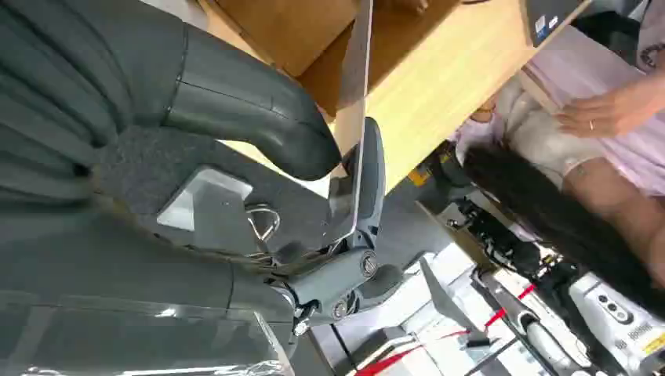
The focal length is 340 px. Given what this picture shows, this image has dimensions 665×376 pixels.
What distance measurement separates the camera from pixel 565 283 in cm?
151.8

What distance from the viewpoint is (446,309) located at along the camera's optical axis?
3.256 m

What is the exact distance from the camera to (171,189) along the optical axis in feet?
4.327

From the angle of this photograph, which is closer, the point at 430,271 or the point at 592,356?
the point at 592,356

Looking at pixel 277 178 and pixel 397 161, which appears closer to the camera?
pixel 397 161

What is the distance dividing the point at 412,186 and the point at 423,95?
1995mm

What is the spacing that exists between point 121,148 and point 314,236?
1275 mm

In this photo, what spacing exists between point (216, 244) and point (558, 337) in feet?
4.997

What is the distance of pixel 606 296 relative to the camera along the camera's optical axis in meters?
1.382

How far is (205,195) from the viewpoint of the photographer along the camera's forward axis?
1365 mm

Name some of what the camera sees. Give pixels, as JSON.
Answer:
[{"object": "thin card", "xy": [356, 103]}]

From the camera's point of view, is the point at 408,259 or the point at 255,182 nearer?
the point at 255,182

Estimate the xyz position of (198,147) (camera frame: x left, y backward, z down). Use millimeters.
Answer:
(503, -1265, -160)

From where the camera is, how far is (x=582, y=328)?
4.722 feet

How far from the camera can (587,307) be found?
140.4 centimetres

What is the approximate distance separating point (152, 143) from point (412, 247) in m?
2.632

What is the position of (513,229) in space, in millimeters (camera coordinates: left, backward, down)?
(-952, -1787, 210)

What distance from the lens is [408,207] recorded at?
263.1 centimetres
